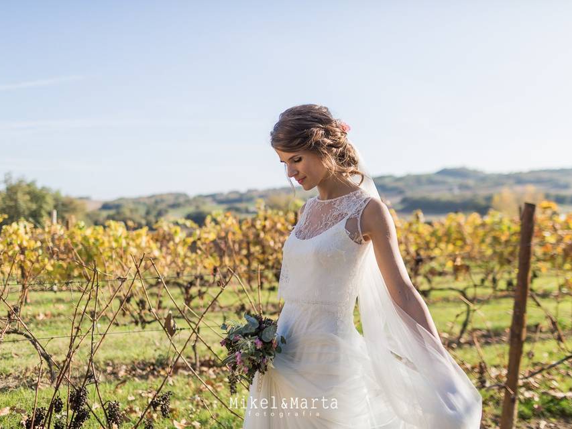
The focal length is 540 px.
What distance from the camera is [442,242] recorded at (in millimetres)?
10486

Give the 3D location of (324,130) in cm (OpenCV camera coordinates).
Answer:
(17, -36, 230)

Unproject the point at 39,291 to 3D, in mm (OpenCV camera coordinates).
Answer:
(-2349, 737, 5102)

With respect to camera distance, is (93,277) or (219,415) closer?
(93,277)

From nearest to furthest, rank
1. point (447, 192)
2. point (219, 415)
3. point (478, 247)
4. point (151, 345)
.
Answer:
point (219, 415)
point (151, 345)
point (478, 247)
point (447, 192)

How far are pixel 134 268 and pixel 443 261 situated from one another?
6666mm

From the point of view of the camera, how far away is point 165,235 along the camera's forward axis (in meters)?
8.45

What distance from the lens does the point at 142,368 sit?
16.3 ft

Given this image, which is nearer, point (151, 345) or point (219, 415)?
point (219, 415)

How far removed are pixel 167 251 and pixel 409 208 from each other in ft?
194

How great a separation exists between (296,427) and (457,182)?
8127cm

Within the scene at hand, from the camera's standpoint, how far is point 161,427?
12.2 feet

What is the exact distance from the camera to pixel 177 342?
5668mm

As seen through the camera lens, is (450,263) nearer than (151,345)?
No

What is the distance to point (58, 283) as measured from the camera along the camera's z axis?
3.53 m

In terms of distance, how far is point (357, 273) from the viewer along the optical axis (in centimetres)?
225

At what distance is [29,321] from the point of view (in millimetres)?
5121

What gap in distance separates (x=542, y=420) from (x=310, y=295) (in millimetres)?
3042

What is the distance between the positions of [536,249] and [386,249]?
935 cm

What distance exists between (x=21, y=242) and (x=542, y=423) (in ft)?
17.6

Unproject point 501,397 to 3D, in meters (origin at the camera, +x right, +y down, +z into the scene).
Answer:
(1.84, 1.57, 4.60)

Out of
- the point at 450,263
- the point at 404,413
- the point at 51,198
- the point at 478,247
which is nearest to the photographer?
the point at 404,413

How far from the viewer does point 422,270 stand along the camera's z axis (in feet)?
33.9
